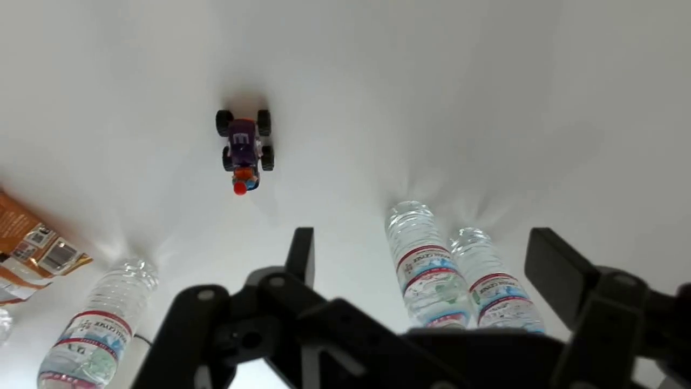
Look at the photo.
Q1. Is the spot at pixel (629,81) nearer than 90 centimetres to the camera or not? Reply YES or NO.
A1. YES

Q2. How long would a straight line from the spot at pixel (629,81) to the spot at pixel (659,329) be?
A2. 42.8 centimetres

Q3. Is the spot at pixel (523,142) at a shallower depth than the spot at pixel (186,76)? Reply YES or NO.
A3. NO

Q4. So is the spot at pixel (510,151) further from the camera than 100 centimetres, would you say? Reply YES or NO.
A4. NO

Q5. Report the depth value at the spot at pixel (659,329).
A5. 11.2 centimetres

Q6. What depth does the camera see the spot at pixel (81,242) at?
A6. 48.8 centimetres

